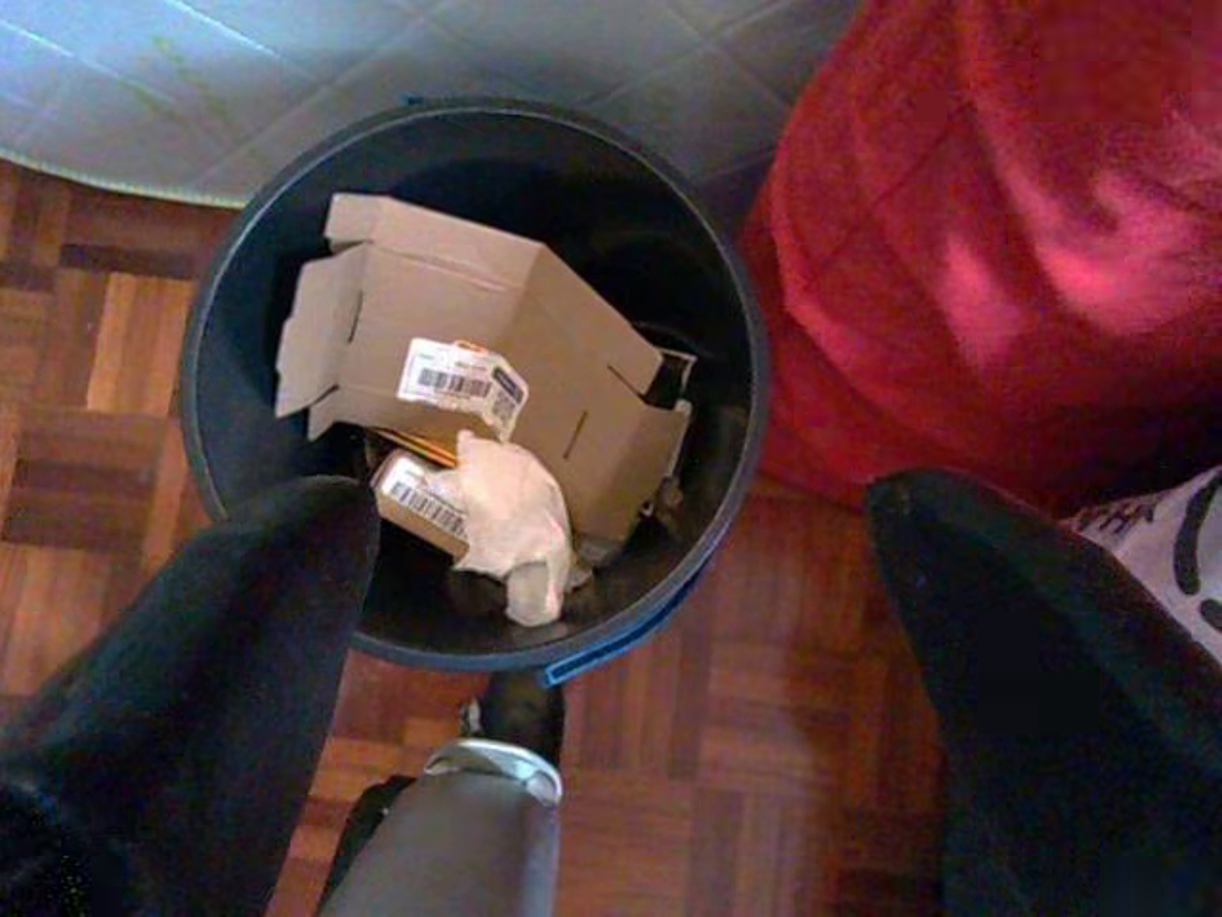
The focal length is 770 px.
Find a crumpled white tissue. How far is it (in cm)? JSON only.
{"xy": [512, 520], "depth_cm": 45.1}
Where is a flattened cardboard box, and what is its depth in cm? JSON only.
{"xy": [476, 325], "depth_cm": 49.2}
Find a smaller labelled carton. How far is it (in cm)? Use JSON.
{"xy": [413, 499], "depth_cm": 45.0}
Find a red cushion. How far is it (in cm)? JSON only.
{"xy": [993, 211], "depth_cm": 26.7}
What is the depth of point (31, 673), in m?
0.659
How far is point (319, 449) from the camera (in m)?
0.467
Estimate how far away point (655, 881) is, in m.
0.642
